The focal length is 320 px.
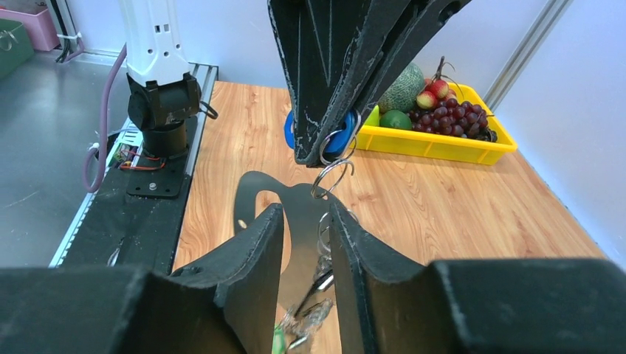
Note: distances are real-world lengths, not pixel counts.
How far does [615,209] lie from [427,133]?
1.164 feet

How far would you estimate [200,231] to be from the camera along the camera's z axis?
430 mm

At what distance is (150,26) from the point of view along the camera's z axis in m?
0.353

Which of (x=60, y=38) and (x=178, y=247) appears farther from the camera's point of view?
(x=60, y=38)

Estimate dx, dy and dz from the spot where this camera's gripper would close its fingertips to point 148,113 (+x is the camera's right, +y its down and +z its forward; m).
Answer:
(-0.206, -0.098, 0.263)

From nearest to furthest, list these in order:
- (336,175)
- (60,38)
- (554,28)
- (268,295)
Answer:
(268,295) < (336,175) < (60,38) < (554,28)

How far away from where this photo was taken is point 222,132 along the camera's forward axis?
587 mm

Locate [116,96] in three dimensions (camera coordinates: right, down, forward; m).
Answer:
(-0.368, -0.149, 0.597)

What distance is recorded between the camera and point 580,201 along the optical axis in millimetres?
625

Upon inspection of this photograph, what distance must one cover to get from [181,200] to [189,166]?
0.071 metres

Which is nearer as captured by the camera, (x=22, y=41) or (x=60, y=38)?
(x=22, y=41)

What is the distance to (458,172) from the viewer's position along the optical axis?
63.7 centimetres

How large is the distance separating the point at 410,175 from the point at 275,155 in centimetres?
25.7

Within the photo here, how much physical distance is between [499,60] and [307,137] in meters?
0.857

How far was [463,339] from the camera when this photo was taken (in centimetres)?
3.2

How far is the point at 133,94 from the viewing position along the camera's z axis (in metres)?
0.410

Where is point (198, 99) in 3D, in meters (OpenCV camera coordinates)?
(-0.156, -0.106, 0.444)

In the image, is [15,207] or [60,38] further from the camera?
[60,38]

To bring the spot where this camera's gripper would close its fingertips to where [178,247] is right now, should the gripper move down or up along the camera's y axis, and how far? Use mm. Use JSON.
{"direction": "down", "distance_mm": 76}

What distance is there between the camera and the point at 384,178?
58.0 centimetres

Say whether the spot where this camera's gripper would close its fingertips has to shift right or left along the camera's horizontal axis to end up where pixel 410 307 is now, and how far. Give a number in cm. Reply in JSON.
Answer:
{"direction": "right", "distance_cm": 2.1}

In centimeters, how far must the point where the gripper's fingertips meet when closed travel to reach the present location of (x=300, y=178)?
39.1

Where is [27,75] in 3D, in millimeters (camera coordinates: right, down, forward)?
(-525, -186, 584)

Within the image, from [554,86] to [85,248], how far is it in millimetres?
922

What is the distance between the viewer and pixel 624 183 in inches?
21.94

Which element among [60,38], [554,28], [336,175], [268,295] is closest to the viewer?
[268,295]

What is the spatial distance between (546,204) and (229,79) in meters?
0.742
